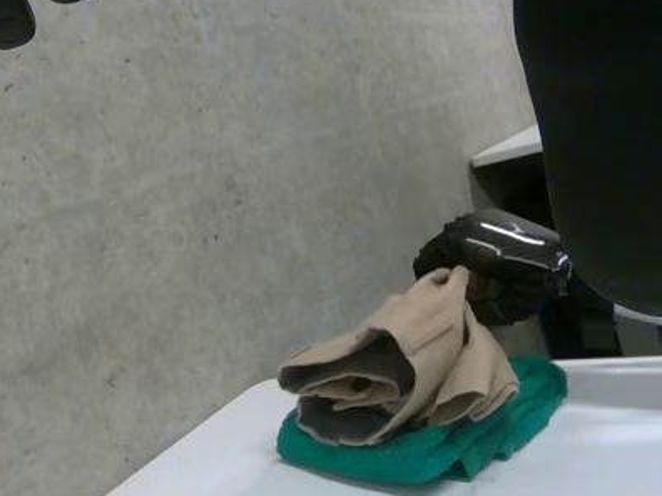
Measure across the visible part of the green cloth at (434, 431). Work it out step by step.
Actual size ≈ 24.9 cm
Endpoints: (294, 465), (562, 401)
Apparent size = √((562 - 294)² + (465 - 401)²) = 276 px
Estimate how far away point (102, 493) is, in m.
0.69
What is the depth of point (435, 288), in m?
0.56
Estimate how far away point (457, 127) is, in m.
1.68
